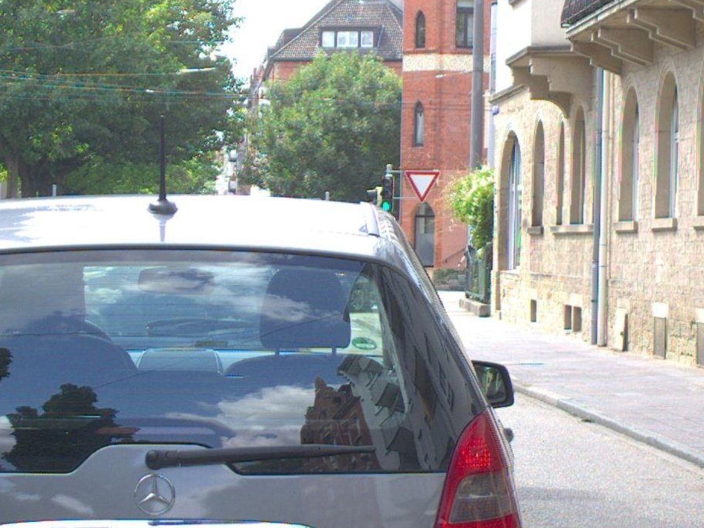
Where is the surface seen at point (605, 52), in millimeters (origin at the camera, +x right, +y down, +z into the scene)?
(3674, -3055, 38264)

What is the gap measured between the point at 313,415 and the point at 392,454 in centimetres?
19

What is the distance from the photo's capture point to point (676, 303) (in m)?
35.2

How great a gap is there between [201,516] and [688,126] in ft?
99.7

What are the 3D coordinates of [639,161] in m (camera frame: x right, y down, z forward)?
(4.23, -1.50, 38.81)

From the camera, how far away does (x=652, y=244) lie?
3735cm

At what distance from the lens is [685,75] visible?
115ft

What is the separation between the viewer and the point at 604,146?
142ft

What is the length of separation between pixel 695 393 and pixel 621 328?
1173 centimetres

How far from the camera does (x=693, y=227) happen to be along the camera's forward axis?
3410 centimetres

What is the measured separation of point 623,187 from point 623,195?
0.13 m

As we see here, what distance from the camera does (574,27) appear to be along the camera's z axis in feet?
135

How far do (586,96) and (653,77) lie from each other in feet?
20.4

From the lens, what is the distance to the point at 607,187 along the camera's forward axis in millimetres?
43178

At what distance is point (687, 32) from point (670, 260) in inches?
166

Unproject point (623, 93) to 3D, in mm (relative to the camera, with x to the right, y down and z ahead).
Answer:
(4094, -2542, 39696)

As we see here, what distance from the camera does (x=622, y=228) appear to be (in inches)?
1562

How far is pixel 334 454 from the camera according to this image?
5538 millimetres
